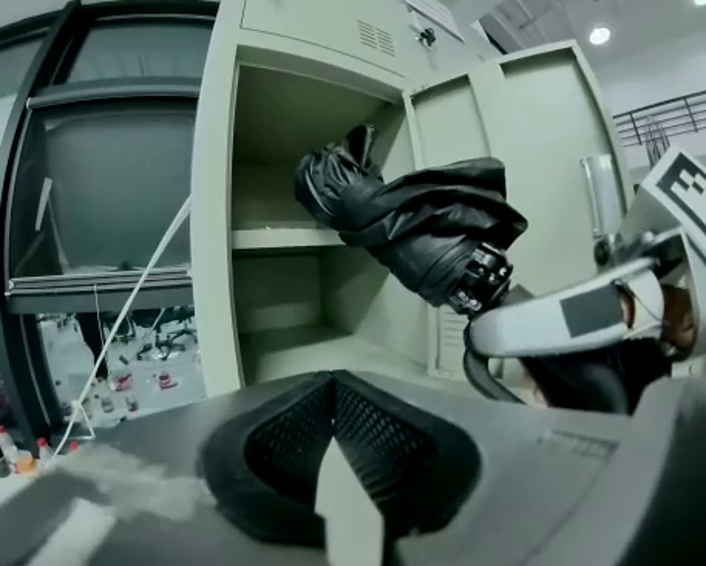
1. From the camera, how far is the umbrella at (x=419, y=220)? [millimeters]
Estimated at 134 millimeters.
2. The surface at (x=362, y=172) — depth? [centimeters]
Roughly 18.3 centimeters.
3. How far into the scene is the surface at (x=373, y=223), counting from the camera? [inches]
6.1 inches or so.
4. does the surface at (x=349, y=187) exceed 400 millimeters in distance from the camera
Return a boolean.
False
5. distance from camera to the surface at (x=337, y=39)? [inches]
About 8.4 inches from the camera.
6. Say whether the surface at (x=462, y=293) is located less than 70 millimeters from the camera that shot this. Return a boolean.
False
